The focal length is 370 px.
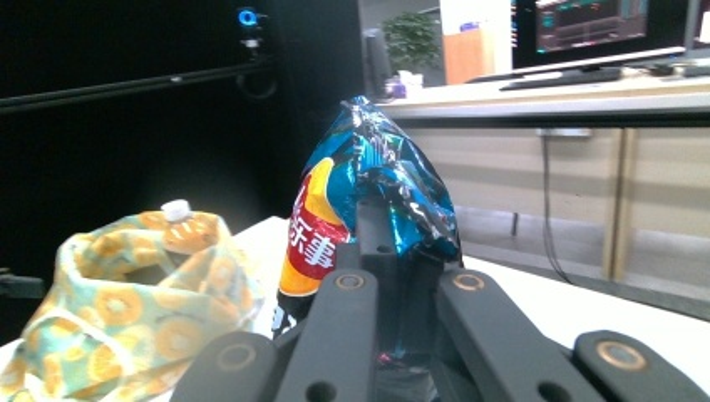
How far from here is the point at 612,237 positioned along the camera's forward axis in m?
1.340

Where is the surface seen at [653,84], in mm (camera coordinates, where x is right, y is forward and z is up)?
(941, 1133, 362)

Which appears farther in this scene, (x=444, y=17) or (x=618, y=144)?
(x=444, y=17)

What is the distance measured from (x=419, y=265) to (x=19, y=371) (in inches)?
22.35

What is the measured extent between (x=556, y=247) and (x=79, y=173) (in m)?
1.920

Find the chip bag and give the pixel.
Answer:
[352,201]

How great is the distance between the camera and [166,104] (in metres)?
1.439

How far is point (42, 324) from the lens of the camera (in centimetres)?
42.2

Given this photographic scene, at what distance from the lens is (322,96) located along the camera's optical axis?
160.4 centimetres

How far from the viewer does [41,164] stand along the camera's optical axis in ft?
3.834

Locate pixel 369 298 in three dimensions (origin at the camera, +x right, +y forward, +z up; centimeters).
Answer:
(0.3, 6.4, -1.8)

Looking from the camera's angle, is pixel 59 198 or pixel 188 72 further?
pixel 188 72

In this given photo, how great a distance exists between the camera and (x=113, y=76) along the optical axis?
1.301 metres

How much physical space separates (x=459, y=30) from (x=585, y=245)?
371.7 cm

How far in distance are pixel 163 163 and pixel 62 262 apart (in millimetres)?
1127

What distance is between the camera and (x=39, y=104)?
1.139 metres

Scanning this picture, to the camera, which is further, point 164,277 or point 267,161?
point 267,161

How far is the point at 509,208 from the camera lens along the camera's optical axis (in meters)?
1.564
